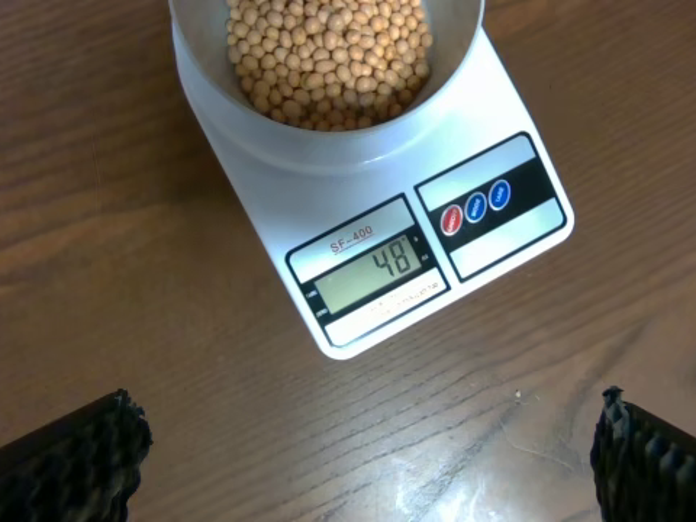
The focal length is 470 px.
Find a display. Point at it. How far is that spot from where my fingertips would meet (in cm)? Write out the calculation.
Where the fingertips would meet: pixel (368, 428), depth ≈ 9.5 cm
Display: pixel (387, 263), depth ≈ 23.8 cm
Ahead = object depth − fingertip depth = 23.8 − 9.5 = 14.3 cm
Right of the fingertips ≈ 0.8 cm
Down from the fingertips ≈ -3.3 cm
Distance = √(ahead² + right² + down²) = √(14.3² + 0.8² + (-3.3)²) = 14.7 cm
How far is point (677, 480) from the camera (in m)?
0.073
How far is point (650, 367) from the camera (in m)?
0.266
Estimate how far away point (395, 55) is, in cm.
21.3
